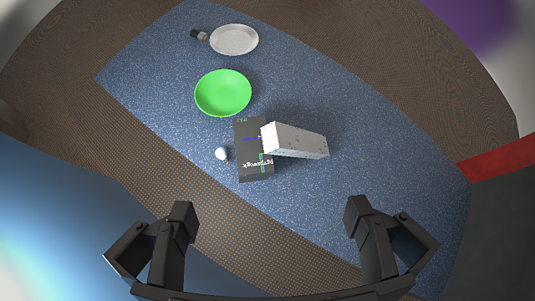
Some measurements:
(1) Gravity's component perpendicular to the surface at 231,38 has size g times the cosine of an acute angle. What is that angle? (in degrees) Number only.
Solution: 0
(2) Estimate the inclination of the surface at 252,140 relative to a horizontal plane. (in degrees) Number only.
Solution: 0
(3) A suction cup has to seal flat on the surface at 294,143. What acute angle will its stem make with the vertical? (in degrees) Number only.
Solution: 38
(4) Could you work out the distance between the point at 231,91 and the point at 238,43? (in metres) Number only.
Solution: 0.203
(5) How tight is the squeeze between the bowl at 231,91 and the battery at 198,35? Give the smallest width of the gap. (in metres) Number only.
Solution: 0.171
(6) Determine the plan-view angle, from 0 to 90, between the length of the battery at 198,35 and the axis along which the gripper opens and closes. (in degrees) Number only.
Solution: 34
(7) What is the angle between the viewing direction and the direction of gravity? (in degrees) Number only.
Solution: 18
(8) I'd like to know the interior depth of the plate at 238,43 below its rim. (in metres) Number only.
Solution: 0.013
